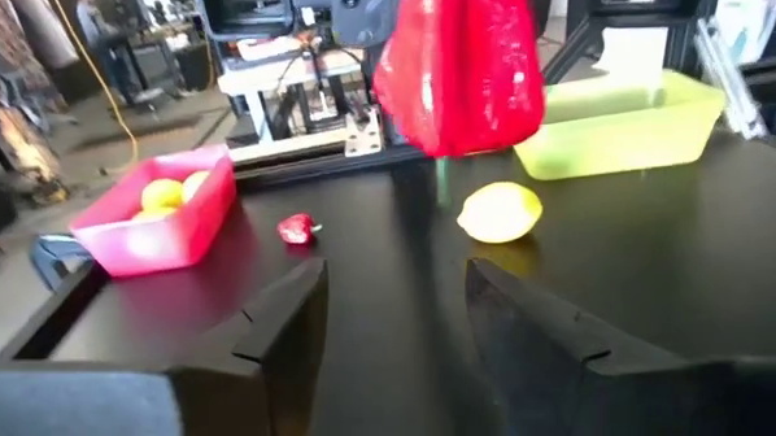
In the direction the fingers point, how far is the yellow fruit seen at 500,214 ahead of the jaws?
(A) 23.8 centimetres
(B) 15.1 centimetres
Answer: A
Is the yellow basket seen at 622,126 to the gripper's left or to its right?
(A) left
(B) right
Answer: B
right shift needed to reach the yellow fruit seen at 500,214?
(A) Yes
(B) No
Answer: A
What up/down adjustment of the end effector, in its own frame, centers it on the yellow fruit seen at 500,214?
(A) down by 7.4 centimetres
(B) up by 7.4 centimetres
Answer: A
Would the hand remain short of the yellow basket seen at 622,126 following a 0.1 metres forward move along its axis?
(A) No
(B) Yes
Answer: B
